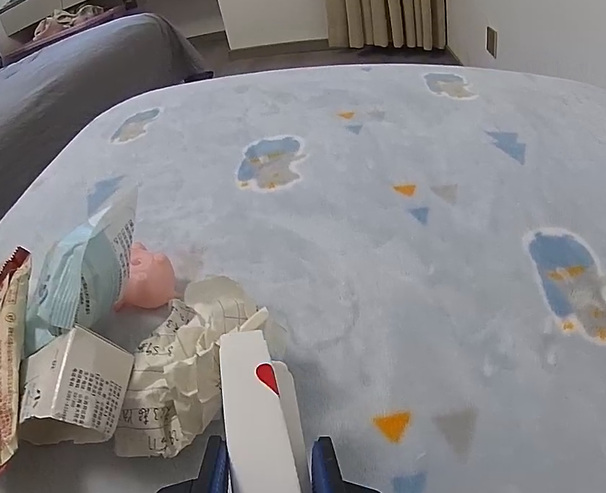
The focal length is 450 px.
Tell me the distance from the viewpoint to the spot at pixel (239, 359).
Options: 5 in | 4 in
5 in
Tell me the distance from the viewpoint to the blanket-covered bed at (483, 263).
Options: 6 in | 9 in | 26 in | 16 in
9 in
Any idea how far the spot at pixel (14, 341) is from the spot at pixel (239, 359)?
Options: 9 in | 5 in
5 in
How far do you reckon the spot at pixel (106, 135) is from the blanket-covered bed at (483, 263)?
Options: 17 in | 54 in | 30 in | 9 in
17 in
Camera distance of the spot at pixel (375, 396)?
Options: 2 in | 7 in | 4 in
7 in
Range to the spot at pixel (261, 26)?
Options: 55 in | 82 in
82 in
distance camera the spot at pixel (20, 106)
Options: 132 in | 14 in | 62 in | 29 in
29 in
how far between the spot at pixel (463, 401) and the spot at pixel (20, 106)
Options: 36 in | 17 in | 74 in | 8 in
36 in
